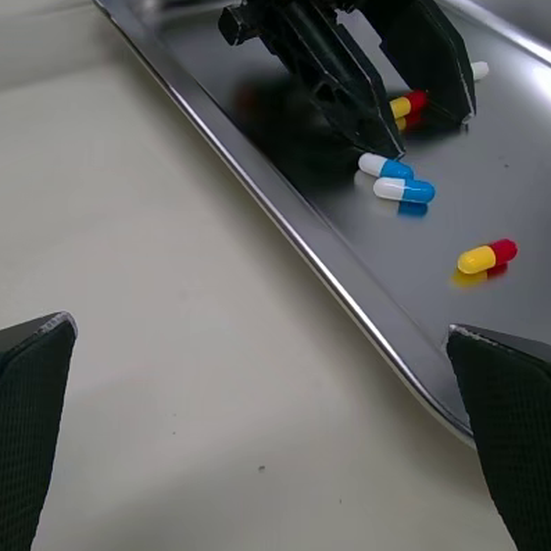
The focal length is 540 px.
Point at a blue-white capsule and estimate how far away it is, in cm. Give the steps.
Position in the image: (374, 164)
Opposite edges: (360, 160), (412, 177)
Span in pixels = √((412 - 360)² + (177 - 160)²) = 55 px
Actual span ≈ 2.0 cm
Depth = focal length × actual span / span in pixels = 540 × 2.0 / 55 = 19.6 cm
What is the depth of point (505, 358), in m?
0.082
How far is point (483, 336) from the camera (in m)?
0.091
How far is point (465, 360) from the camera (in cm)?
9.7
